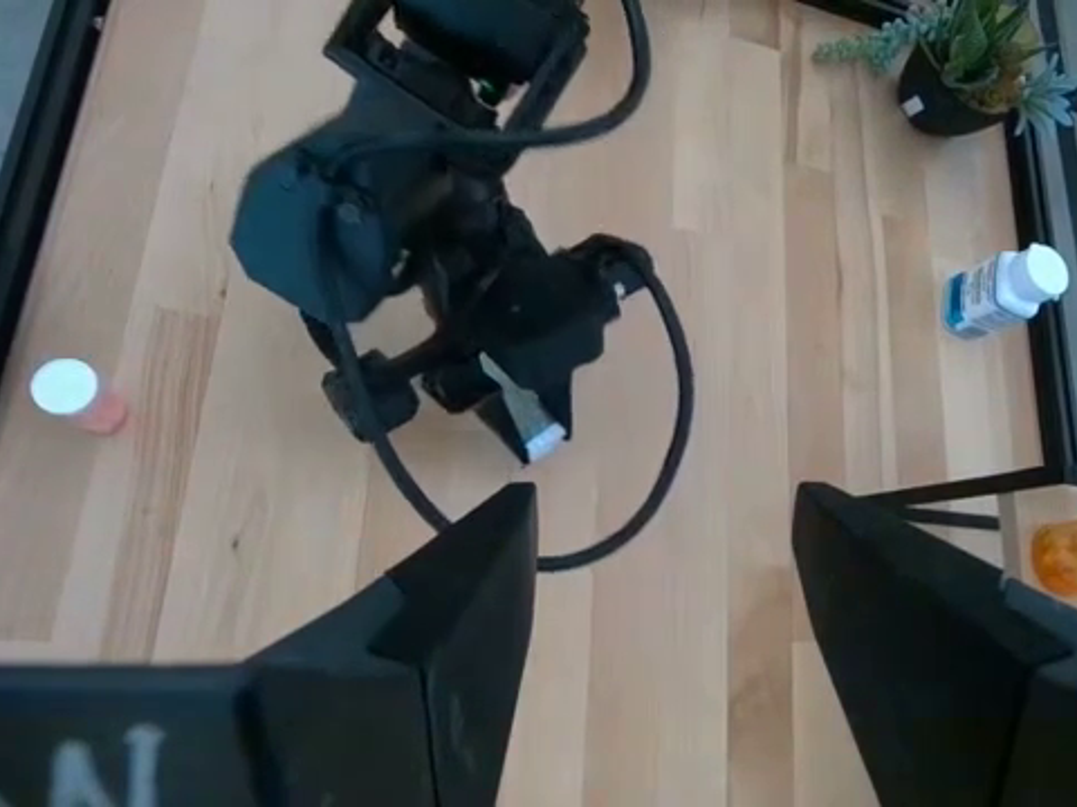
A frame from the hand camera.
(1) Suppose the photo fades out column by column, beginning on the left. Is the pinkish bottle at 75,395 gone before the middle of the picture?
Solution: yes
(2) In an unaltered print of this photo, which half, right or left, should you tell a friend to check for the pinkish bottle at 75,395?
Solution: left
